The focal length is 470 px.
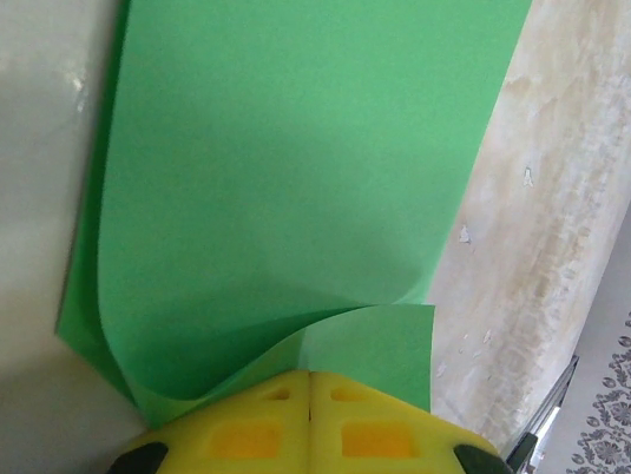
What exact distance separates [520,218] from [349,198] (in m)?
0.126

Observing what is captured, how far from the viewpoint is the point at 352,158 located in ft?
0.270

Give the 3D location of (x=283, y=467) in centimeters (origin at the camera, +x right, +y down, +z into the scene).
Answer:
(-0.4, 3.0, 6.0)

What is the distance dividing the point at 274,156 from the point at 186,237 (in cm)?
1.8

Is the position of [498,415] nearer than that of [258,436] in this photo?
No

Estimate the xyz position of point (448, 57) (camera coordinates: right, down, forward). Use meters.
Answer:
(0.028, -0.037, 0.096)

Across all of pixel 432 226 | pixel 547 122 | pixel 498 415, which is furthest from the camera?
pixel 498 415

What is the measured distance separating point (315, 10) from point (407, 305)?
0.075 metres

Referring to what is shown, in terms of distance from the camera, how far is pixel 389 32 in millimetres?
78

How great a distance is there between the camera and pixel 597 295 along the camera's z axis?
1.962 feet

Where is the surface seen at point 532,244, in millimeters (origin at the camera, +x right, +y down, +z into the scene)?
(100, 4, 216)

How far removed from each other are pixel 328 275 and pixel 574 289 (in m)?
0.368

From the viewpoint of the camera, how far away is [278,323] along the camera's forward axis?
0.083 m

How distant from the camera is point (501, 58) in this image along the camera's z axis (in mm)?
115

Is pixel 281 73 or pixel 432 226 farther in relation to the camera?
pixel 432 226

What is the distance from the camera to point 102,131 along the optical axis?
0.157 ft

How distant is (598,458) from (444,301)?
2.090ft

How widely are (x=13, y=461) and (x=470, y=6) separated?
0.355ft

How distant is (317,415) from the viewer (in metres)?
0.073

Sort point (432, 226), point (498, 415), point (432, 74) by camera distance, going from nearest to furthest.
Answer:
point (432, 74), point (432, 226), point (498, 415)

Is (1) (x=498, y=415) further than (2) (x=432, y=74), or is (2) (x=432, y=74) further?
(1) (x=498, y=415)

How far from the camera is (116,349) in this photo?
0.058m

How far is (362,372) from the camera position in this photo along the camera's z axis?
10.7cm
